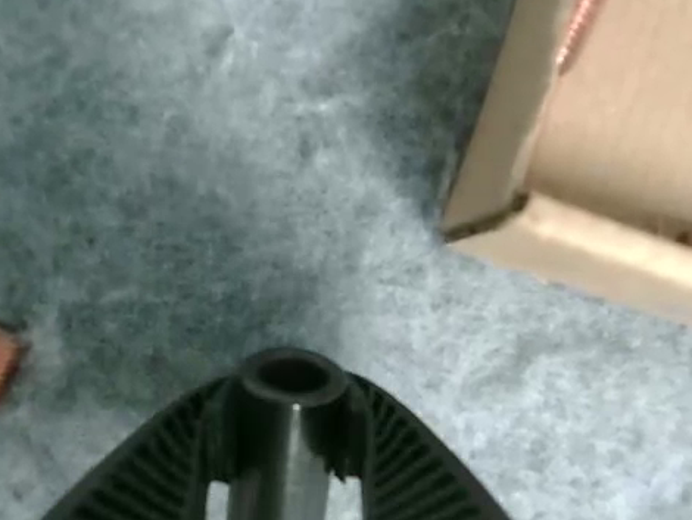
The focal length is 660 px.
depth check: point (61, 366) vs the dark sleeve located at (280, 454), which is farther
Answer:
Point (61, 366)
Any idea how far point (305, 115) is from the dark sleeve located at (280, 454), in m?
Answer:
Approximately 0.066 m
I'd like the distance from the camera to point (402, 338). Report lengths in m.
Answer:
Approximately 0.132 m
What's the distance to point (548, 13) from the camera position, in m?
Answer:
Approximately 0.096 m
From the camera, how far is point (279, 159), in m?
Answer:
Approximately 0.132 m
How far from the camera would you say point (305, 115) is, in m?
Answer:
Approximately 0.133 m
Range to point (689, 36), in m?
Answer:
Approximately 0.134 m
